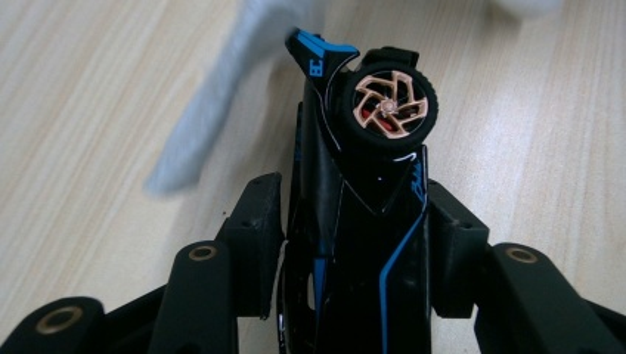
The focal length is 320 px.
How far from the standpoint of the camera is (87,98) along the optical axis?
15.8 centimetres

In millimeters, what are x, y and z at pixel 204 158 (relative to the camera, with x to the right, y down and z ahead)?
(-49, -8, 143)

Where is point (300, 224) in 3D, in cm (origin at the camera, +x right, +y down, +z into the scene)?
(-0.3, 1.2, 8.2)

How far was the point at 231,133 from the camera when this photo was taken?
0.14m

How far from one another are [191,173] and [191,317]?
10.1cm

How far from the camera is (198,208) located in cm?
13.8

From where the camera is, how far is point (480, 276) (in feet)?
0.23

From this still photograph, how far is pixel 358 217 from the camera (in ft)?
0.25

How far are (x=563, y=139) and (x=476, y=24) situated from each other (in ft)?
0.20

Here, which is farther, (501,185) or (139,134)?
(139,134)

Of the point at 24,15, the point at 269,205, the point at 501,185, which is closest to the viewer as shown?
the point at 269,205

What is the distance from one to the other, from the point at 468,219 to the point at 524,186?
0.07 m

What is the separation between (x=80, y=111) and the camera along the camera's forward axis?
0.16 meters

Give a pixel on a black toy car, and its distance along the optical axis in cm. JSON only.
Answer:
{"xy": [362, 221], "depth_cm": 7.5}

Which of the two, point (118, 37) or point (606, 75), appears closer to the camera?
point (606, 75)

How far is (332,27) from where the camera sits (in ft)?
0.50

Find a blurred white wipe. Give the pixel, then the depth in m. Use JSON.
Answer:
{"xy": [214, 117], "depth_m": 0.148}

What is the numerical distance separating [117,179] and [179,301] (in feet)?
0.38

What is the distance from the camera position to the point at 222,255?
0.07 meters
